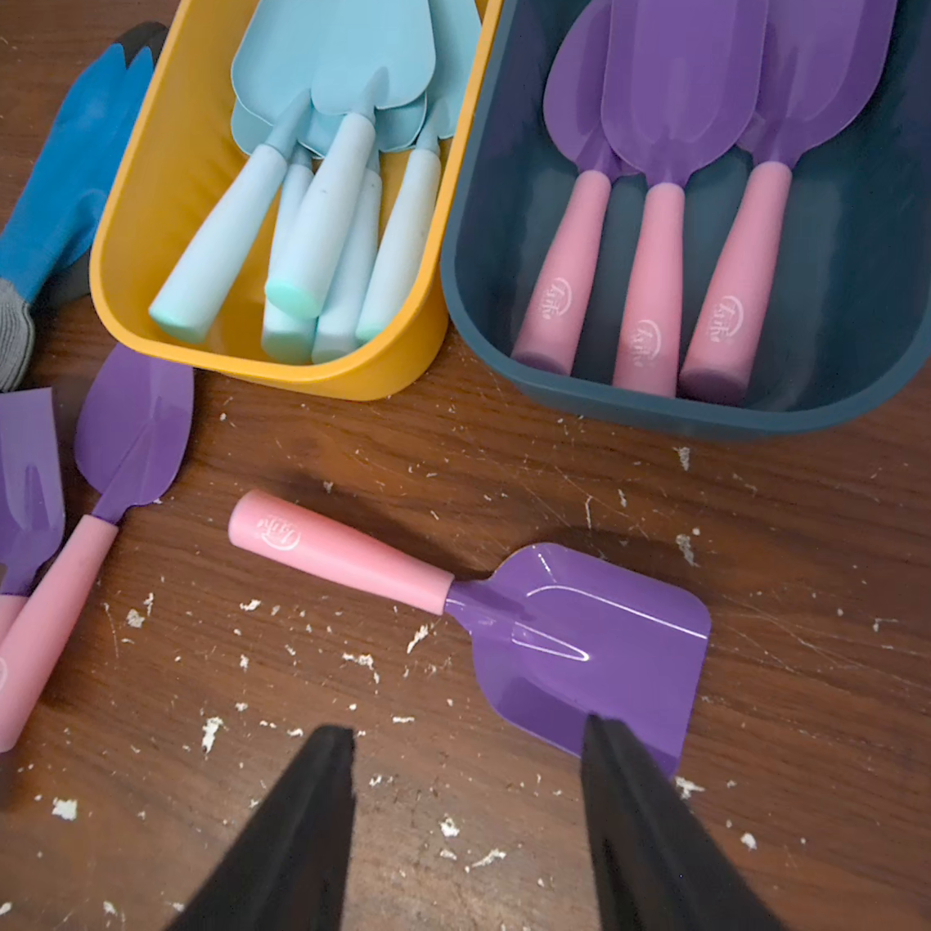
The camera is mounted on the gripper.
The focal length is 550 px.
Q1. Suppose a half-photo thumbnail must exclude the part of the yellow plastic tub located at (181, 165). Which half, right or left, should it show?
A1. right

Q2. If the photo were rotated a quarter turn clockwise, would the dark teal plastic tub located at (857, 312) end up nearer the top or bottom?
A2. bottom

